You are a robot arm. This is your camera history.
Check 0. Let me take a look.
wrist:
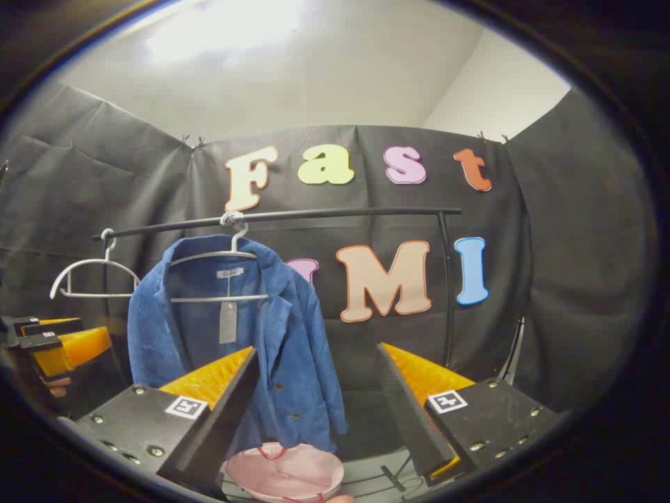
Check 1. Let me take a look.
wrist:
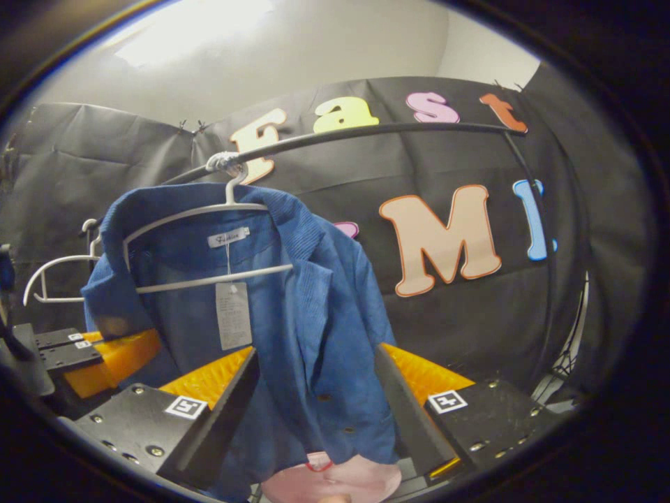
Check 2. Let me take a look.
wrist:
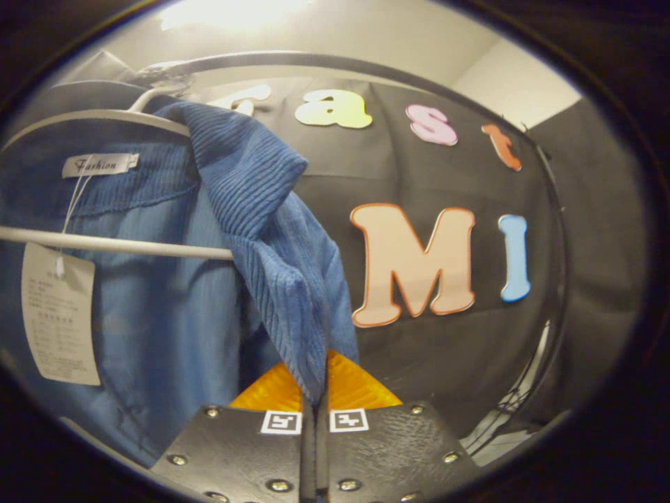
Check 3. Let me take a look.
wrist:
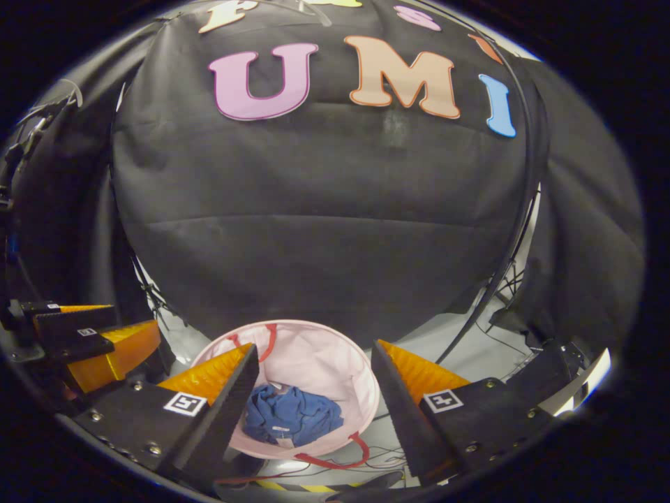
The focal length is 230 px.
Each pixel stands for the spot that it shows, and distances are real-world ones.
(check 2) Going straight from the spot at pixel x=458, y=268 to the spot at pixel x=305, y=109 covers 69 cm.
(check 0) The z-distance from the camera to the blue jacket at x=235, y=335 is 37 cm.
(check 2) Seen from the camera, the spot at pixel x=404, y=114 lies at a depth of 62 cm.
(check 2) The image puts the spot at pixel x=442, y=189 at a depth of 54 cm.
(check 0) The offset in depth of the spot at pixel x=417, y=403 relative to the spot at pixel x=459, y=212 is -41 cm.
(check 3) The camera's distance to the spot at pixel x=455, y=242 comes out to 68 cm.
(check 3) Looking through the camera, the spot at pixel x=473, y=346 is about 110 cm away.
